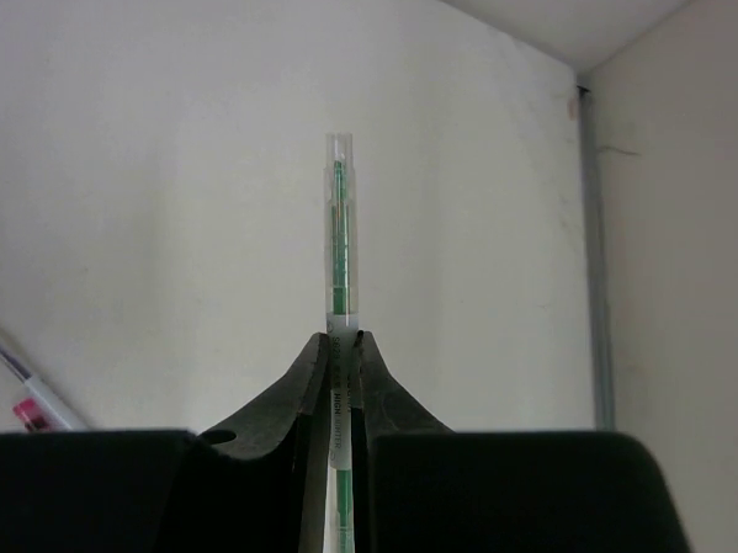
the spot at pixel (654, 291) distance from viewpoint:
46cm
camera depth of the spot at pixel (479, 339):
42cm
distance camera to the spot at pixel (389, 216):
40cm
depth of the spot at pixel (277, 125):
37cm
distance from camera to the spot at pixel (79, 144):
30cm
